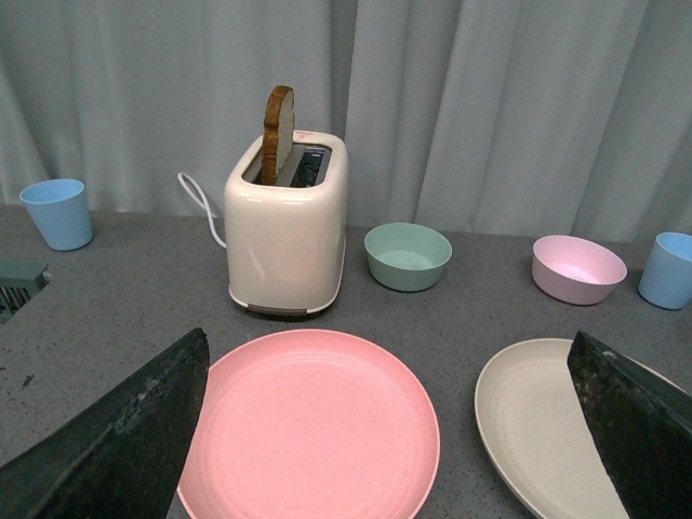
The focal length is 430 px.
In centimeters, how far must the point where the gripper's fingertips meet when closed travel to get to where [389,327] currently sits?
42.2

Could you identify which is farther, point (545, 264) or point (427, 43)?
point (545, 264)

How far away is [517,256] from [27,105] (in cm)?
78.5

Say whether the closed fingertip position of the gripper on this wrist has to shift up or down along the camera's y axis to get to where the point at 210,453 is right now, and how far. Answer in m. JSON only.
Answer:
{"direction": "down", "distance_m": 0.142}

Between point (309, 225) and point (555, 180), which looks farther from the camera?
point (555, 180)

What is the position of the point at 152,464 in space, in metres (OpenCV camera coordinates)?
(-0.035, 0.036, 0.077)

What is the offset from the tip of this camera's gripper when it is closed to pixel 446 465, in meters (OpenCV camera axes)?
(0.076, 0.154, 0.268)

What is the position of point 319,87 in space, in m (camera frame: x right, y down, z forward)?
(-0.036, -0.252, 0.606)

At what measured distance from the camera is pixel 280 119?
44.4 centimetres

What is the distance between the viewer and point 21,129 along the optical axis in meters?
0.65

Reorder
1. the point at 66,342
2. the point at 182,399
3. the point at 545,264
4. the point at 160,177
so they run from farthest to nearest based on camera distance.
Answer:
1. the point at 160,177
2. the point at 545,264
3. the point at 66,342
4. the point at 182,399

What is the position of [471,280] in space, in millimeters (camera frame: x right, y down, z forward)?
(178, 21, 608)

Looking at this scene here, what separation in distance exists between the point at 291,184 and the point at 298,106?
20.9 cm

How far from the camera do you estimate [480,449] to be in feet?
1.26

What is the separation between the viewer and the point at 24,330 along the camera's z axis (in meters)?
0.48

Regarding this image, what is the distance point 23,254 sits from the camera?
60.8 centimetres

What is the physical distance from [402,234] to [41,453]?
0.60 m

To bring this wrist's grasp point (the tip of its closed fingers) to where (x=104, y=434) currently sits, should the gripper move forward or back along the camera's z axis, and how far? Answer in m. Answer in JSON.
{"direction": "back", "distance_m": 0.036}

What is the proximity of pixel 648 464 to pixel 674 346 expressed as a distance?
557mm

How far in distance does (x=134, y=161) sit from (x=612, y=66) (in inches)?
27.77

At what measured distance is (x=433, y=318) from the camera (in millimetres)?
533

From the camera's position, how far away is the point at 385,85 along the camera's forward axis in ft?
1.92

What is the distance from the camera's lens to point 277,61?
1.932 feet

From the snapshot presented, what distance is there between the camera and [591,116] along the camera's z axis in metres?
0.60

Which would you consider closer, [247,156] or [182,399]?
[182,399]

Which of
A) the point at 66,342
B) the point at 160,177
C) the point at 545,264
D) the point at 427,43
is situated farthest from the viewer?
the point at 160,177

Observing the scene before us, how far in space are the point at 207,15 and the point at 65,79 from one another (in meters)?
0.25
